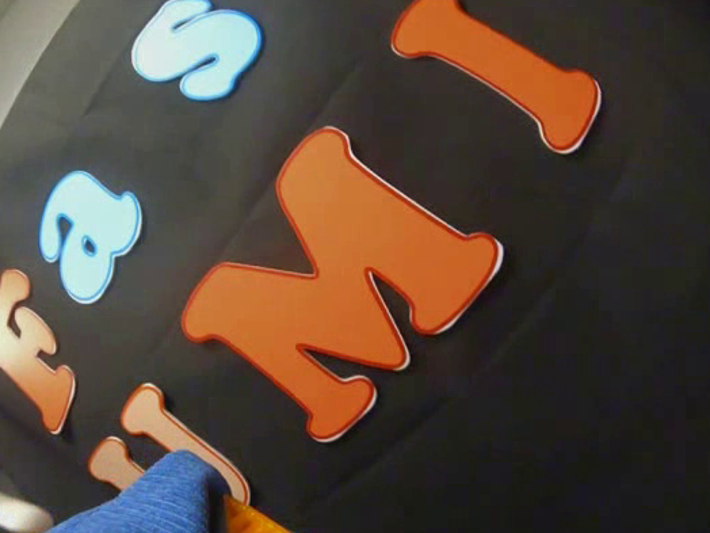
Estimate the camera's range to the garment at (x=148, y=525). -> approximately 90 mm
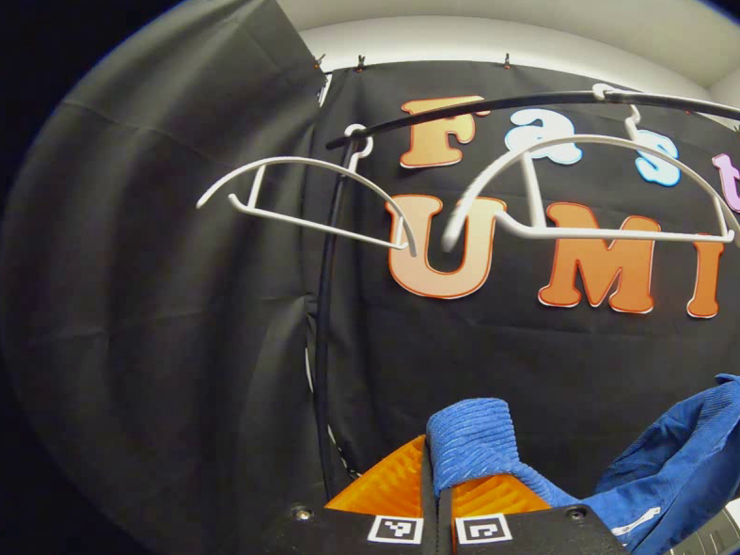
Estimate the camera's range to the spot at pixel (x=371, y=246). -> approximately 878 mm
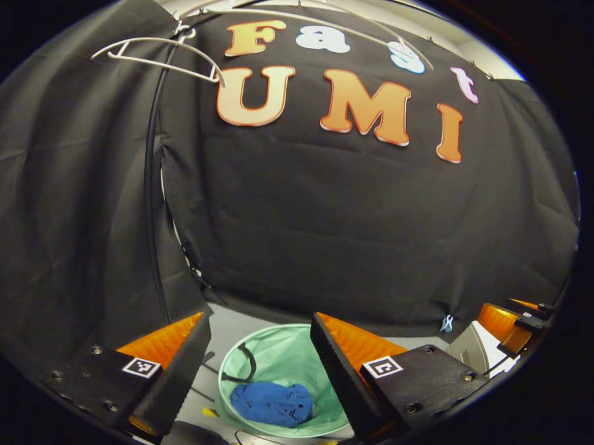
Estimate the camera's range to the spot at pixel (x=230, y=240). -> approximately 920 mm
